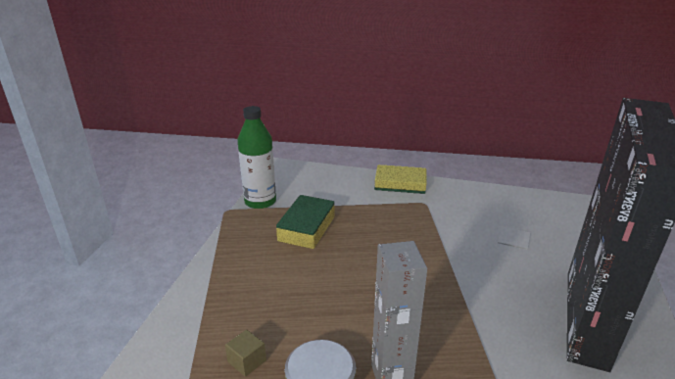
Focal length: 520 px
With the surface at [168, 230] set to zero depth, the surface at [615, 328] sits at -1909 mm.
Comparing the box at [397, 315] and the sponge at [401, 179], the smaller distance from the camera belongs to the box.
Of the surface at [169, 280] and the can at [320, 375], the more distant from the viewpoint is the surface at [169, 280].
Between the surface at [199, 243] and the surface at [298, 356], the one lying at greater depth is the surface at [199, 243].
